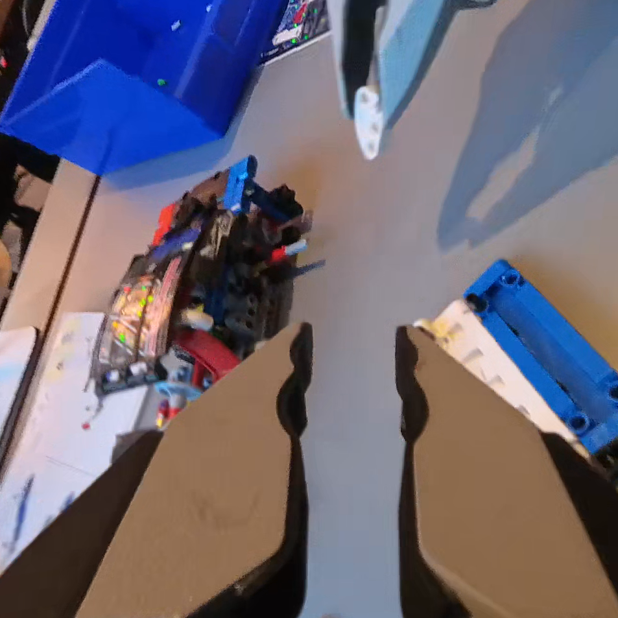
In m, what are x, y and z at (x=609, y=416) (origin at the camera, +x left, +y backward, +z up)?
(-0.098, -0.158, -0.036)

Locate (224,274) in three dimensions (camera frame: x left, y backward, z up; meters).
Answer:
(0.043, -0.289, 0.015)

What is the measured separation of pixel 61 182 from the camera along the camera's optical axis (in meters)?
0.764

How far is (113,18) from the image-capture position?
2.201 feet

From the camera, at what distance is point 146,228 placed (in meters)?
0.509

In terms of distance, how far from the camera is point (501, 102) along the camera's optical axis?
0.265 metres

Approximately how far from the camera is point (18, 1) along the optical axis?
1997 millimetres

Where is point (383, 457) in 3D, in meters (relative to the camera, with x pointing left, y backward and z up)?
(-0.034, -0.223, -0.067)

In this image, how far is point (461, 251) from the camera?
0.242m

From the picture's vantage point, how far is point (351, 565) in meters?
0.210

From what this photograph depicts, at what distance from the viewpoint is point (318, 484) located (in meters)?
0.242

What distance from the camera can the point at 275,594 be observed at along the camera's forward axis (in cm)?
6.7
